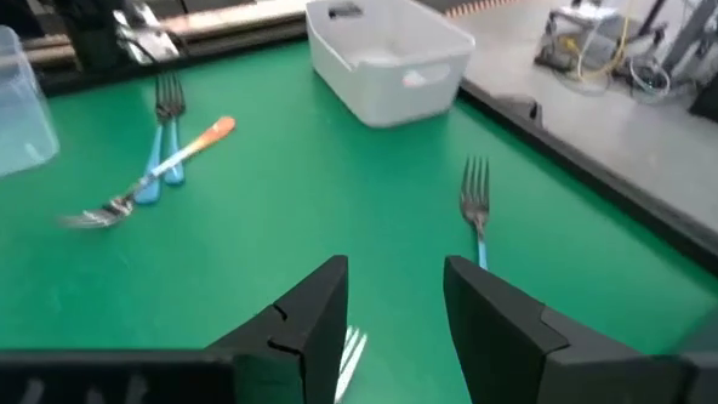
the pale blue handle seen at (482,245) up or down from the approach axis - down
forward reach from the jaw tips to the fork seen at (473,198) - 26 cm
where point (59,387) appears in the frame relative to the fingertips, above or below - below
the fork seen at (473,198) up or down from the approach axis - down
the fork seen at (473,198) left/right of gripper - right
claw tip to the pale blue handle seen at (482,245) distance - 24 cm
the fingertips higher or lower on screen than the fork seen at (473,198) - lower
